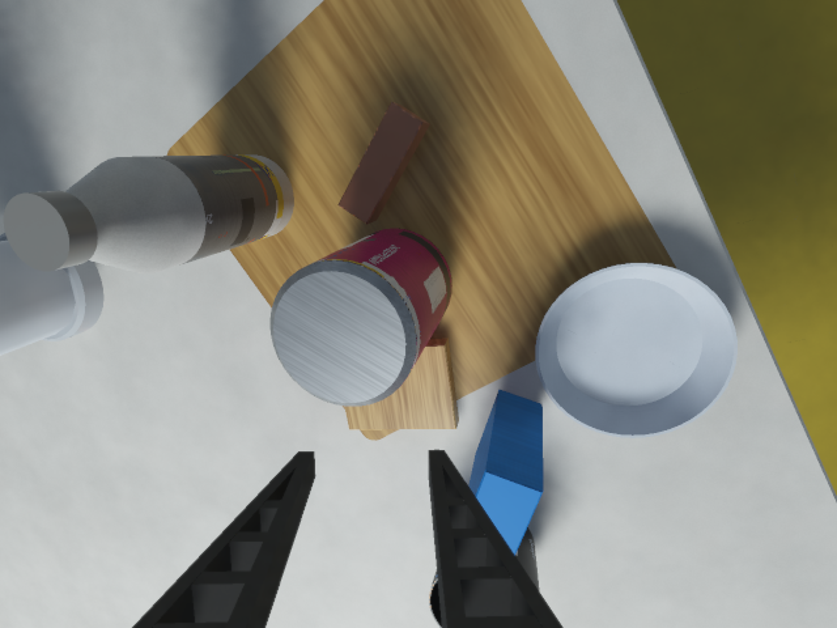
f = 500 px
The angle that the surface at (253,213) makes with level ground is 90 deg.
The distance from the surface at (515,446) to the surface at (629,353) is 0.095m.
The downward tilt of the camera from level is 68 deg.
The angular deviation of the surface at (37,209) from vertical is 90 deg.
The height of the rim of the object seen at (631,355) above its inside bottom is 0.017m.
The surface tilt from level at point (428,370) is 0 deg.
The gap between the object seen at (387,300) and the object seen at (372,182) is 0.007m.
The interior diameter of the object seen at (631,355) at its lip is 0.106m.
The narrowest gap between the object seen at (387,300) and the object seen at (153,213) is 0.049m.
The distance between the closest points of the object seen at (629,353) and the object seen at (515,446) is 0.013m.
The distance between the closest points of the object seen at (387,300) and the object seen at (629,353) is 0.058m.
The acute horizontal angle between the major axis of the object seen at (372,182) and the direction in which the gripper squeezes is 59 deg.
